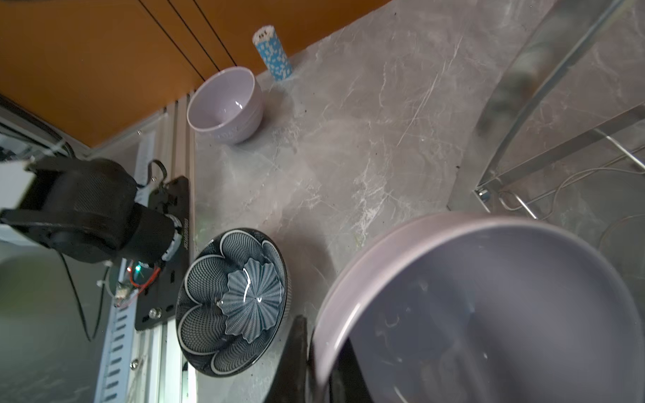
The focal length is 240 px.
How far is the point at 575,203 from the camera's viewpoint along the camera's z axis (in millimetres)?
215

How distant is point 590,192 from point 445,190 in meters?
0.12

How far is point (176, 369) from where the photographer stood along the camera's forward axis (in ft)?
0.87

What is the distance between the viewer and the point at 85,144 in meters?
0.51

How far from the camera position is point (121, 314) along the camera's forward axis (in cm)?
31.6

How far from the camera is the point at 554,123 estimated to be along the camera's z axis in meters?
0.25

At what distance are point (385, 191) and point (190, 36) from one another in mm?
430

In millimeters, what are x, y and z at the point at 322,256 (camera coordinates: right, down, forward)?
(-1, 56, 266)

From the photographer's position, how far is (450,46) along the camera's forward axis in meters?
0.33

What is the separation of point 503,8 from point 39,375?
2.564 ft

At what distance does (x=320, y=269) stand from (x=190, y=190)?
0.818 ft

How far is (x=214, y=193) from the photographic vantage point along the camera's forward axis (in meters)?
0.35

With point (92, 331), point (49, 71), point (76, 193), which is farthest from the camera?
point (49, 71)

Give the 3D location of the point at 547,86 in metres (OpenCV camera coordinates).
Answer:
(0.105, -0.050, 0.110)

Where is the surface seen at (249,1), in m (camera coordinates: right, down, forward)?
(-0.126, -0.321, 0.397)

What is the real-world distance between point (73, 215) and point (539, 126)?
1.536ft

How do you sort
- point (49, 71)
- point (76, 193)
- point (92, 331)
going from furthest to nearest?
point (49, 71) → point (92, 331) → point (76, 193)

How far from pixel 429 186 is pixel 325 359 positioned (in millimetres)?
231

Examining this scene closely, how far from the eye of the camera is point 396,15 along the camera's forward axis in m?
0.40

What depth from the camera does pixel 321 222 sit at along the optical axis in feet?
0.93

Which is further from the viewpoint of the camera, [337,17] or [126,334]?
[337,17]

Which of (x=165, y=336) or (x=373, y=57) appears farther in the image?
(x=373, y=57)
